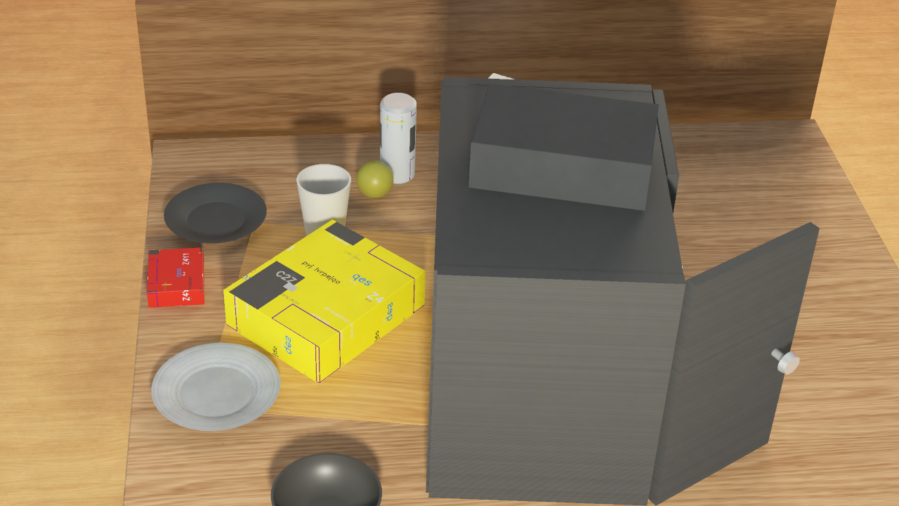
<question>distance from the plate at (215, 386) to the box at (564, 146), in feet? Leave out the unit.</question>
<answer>1.9</answer>
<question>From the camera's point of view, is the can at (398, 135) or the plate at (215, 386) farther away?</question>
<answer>can</answer>
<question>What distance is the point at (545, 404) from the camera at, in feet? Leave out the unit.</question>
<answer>5.3</answer>
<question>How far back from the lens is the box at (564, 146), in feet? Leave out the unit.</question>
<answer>5.2</answer>
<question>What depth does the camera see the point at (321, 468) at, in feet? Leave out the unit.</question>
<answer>5.6</answer>
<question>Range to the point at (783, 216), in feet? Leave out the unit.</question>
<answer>7.1</answer>
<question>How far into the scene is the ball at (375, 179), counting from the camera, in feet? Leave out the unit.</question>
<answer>7.0</answer>
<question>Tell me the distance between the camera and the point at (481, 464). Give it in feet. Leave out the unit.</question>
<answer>5.5</answer>
